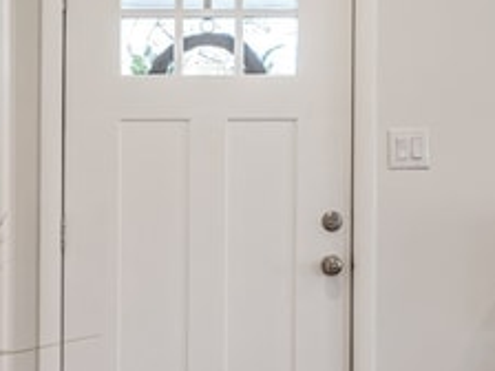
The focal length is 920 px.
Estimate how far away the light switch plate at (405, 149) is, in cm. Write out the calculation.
Opposite edges: (386, 149), (429, 149)
Real span ~ 13.0 cm
Span in the image = 429 - 386 = 43 px
Distance from the camera = focal length * real span / span in the image = 920 * 13.0 / 43 = 278.1 cm
